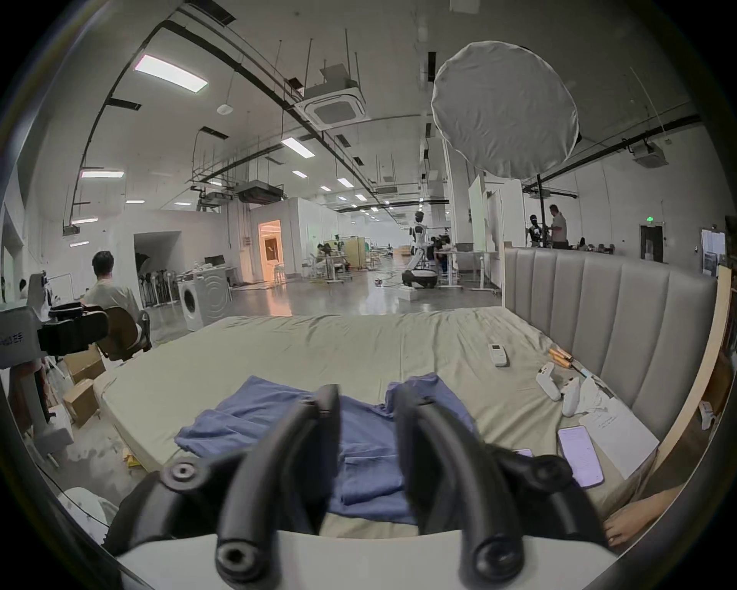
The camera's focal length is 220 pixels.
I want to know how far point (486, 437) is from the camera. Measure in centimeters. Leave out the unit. 34.3
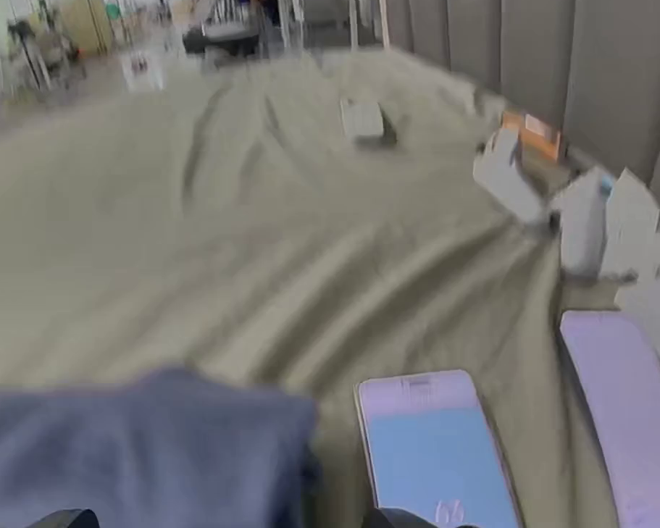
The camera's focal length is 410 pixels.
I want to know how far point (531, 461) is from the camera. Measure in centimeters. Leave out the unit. 19.9
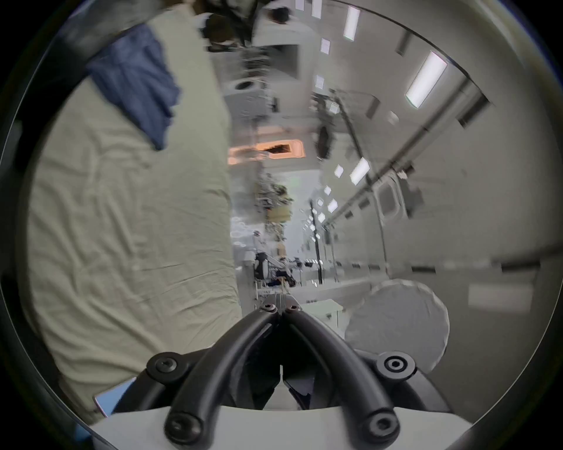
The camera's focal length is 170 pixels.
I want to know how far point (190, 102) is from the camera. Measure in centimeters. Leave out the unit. 48.3
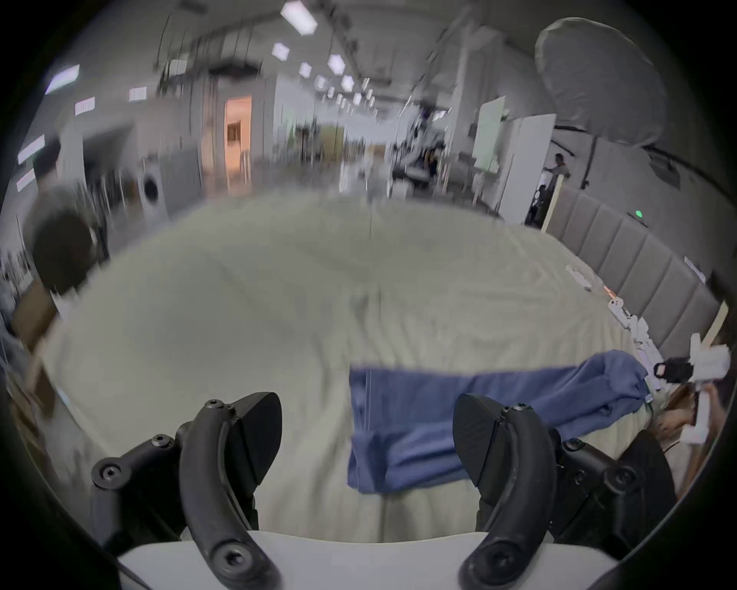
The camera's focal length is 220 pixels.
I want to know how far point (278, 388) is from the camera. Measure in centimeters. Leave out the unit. 23.4
